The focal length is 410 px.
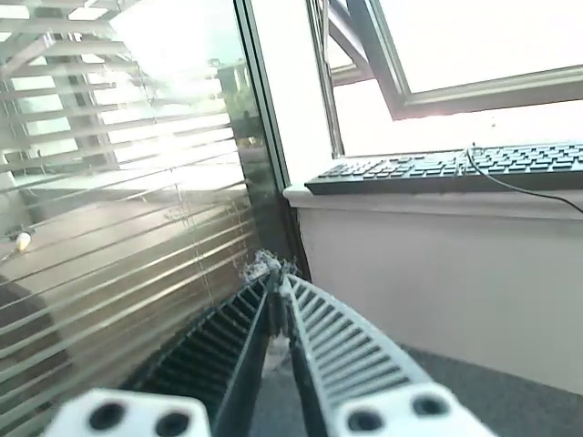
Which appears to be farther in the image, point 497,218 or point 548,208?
point 497,218

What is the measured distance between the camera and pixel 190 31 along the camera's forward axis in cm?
60.2

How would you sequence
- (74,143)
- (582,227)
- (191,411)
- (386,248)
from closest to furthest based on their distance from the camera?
(191,411), (582,227), (74,143), (386,248)

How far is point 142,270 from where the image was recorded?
56.7 cm

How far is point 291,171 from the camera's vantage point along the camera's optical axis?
2.470 ft

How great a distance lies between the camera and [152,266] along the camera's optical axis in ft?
1.896

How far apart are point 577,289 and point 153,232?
0.544m

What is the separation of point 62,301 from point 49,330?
0.036 meters

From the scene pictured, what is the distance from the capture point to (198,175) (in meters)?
0.622

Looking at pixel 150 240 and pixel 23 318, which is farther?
pixel 150 240

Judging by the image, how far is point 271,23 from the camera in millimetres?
703

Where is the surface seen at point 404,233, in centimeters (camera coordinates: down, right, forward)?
(2.3, 17.1, 62.8)

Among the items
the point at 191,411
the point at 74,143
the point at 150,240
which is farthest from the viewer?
the point at 150,240

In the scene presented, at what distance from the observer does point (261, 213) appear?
718mm

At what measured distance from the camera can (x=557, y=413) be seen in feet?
1.650

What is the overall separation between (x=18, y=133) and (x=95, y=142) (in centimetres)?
8.2

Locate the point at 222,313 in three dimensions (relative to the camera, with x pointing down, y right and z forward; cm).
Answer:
(2.5, -1.8, 10.8)

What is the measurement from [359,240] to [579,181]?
0.324m

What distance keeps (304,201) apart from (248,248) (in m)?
0.130

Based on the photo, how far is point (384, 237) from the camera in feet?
2.147

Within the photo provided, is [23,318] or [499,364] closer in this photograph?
[23,318]

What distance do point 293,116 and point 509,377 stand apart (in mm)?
537

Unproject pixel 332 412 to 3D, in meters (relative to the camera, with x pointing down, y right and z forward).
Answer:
(0.036, 0.007, 0.076)
